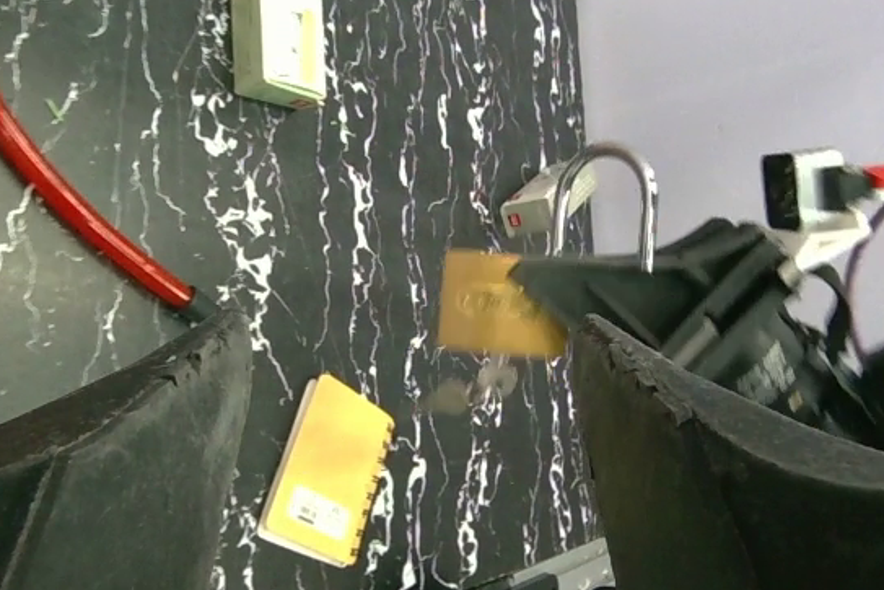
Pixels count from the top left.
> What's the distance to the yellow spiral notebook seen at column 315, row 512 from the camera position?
45.2 centimeters
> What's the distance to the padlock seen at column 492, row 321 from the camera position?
35.7 centimeters
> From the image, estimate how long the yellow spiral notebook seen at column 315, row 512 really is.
10.7 centimeters
